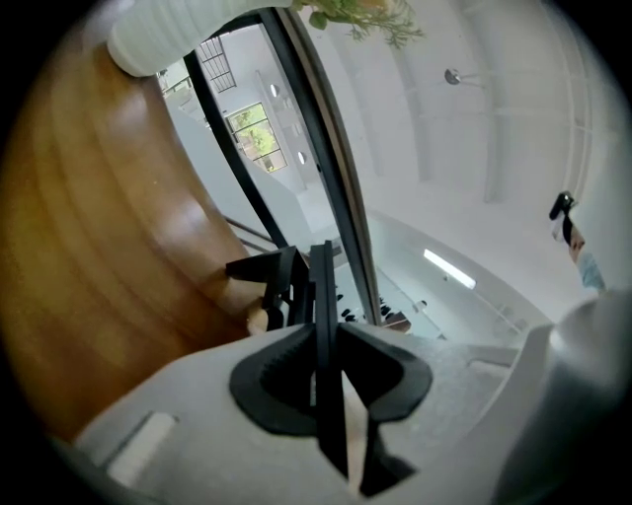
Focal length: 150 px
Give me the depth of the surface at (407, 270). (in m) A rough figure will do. The surface at (407, 270) sits about 3.84 m away.
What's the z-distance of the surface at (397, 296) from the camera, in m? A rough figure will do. I'd estimate 3.76 m.
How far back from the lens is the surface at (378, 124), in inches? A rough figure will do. Close to 123 in.
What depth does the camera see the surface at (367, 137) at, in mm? Looks like 3707 mm.
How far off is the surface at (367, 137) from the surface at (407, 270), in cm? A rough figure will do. Roughly 408 cm.
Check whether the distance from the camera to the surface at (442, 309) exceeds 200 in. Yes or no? No.
